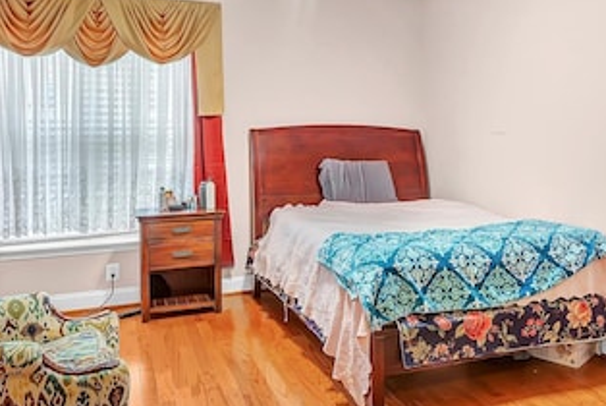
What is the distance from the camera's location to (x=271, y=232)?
429cm

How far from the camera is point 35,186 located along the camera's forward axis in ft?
14.2

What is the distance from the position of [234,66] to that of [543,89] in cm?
236

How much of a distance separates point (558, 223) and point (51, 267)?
345 centimetres

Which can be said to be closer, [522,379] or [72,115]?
[522,379]

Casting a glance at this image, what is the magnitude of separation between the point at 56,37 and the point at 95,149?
2.71ft

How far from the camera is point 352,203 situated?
457cm

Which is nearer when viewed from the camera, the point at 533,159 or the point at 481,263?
the point at 481,263

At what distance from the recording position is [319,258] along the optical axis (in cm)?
314

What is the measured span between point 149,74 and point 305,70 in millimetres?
1231

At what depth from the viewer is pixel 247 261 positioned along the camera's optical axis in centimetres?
473

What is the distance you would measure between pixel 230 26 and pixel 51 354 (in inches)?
117

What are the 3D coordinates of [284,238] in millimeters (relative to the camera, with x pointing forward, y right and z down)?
(3930, -103, 223)

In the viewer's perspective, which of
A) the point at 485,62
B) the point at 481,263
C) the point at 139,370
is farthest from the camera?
the point at 485,62

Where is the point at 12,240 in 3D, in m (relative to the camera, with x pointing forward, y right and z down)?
(4.33, -1.99, 0.24)

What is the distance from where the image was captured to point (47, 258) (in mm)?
4347

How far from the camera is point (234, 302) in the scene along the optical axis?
4551 mm

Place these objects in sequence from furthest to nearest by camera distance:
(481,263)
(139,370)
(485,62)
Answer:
(485,62)
(139,370)
(481,263)

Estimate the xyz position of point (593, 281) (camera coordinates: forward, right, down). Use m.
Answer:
(2.94, 1.53, 0.41)

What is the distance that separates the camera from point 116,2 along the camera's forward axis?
420 cm

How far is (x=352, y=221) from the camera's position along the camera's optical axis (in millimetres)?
3829

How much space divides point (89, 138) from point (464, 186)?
2.89 m

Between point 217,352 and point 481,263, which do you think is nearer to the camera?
point 481,263
